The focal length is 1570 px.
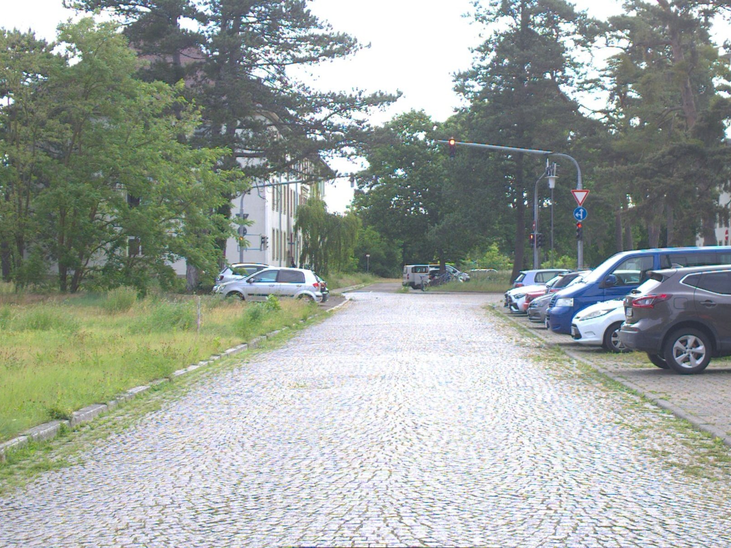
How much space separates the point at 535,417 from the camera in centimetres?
1617

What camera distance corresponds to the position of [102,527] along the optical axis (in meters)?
9.80

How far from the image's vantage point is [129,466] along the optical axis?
12800mm

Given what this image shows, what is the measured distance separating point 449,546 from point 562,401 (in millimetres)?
9890

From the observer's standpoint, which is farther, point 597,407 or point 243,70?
point 243,70

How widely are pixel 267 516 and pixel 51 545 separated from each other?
52.8 inches

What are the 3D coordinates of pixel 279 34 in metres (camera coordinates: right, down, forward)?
(-4.23, -11.76, 77.13)

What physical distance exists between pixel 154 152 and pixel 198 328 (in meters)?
21.4

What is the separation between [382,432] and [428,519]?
16.8ft

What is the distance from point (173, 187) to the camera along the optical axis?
169 feet

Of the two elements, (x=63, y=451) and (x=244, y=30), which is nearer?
(x=63, y=451)

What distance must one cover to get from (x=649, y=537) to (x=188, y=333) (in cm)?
2112

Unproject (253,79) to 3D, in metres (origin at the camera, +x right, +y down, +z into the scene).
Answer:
(-5.42, -9.35, 75.72)

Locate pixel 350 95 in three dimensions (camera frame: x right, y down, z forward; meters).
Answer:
(-0.75, -9.05, 79.76)

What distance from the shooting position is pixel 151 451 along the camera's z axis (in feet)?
44.6

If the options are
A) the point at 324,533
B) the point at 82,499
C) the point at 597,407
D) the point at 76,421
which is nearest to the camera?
the point at 324,533

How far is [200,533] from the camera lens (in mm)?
9249

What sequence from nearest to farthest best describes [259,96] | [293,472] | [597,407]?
[293,472], [597,407], [259,96]

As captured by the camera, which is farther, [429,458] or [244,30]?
[244,30]

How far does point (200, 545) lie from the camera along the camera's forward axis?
8855 mm

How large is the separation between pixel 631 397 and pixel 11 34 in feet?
125

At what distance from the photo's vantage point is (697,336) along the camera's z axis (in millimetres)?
22615

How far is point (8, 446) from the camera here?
12.5 meters
